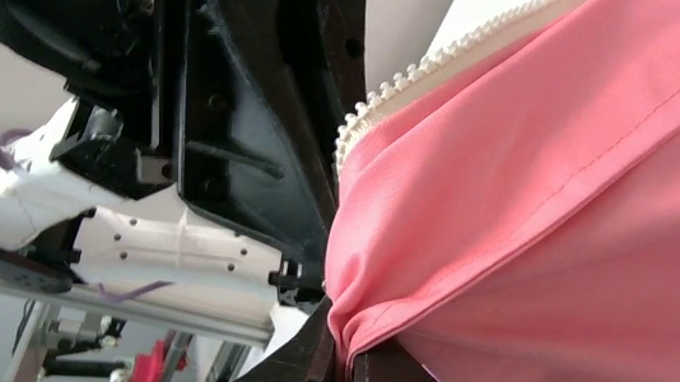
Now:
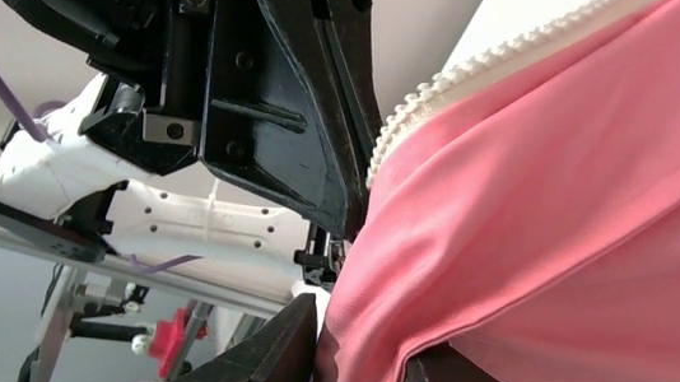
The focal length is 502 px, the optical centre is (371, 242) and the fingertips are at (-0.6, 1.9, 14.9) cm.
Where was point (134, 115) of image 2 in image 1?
[110, 140]
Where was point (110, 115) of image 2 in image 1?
[84, 141]
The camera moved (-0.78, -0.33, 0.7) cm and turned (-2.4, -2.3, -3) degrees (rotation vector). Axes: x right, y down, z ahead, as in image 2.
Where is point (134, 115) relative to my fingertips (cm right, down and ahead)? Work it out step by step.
Match in image 1: (110, 140)
Lens distortion: small
Corrected for the turn = (110, 140) rotated by (2.4, 2.3, 3) degrees = (139, 107)
Shift in y = 107 - 115 = -8 px, too small to triangulate
Depth ≈ 28.6 cm
Right of the camera ≈ -13.7 cm
Down from the camera ≈ -7.3 cm
Offset = (right, down, depth) - fingertips = (-13.7, -7.3, 28.6) - (-0.6, 1.9, 14.9) = (-13.1, -9.2, 13.7) cm
Between the fingers? no
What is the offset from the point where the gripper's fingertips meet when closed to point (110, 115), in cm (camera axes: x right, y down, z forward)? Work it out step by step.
Match in image 1: (84, 141)
Lens distortion: small
Corrected for the turn = (84, 141) rotated by (2.4, 2.3, 3) degrees = (114, 107)
Shift in y = 107 - 115 = -8 px, too small to triangulate
Depth ≈ 29.4 cm
Right of the camera ≈ -15.5 cm
Down from the camera ≈ -7.5 cm
Offset = (right, down, depth) - fingertips = (-15.5, -7.5, 29.4) - (-0.6, 1.9, 14.9) = (-14.9, -9.4, 14.5) cm
Between the fingers? no
